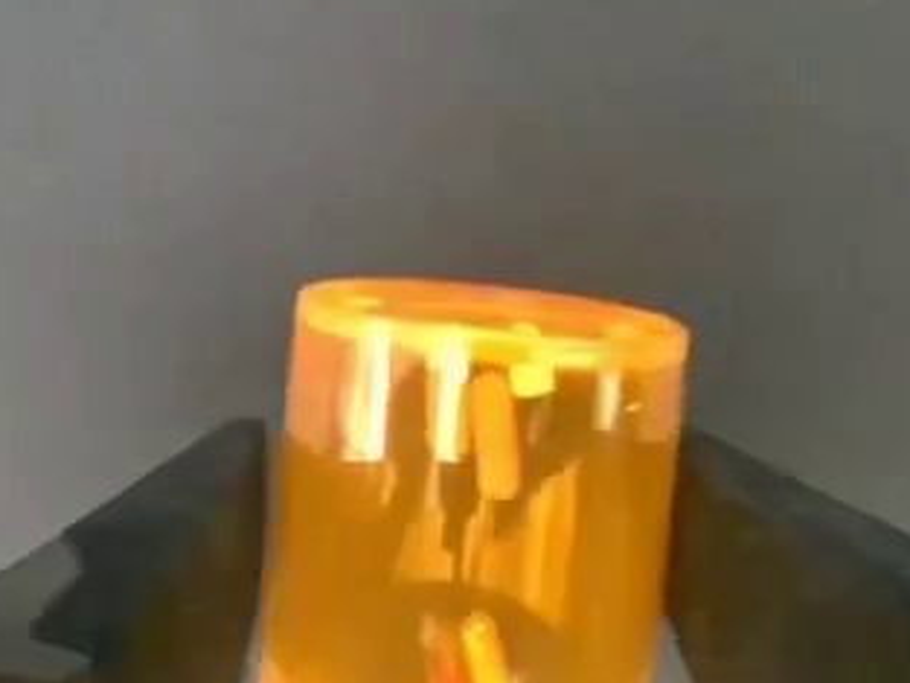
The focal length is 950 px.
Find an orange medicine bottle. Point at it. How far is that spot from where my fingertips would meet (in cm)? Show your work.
Where the fingertips would meet: pixel (450, 477), depth ≈ 11.0 cm
Orange medicine bottle: pixel (486, 539), depth ≈ 8.3 cm
Ahead = object depth − fingertip depth = 8.3 − 11.0 = -2.7 cm
Right of the fingertips ≈ 0.1 cm
Down from the fingertips ≈ 0.1 cm
Total distance = √(ahead² + right² + down²) = √((-2.7)² + 0.1² + 0.1²) = 2.7 cm
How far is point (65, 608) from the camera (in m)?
0.065
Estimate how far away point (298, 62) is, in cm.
11.4
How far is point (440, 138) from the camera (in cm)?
11.4
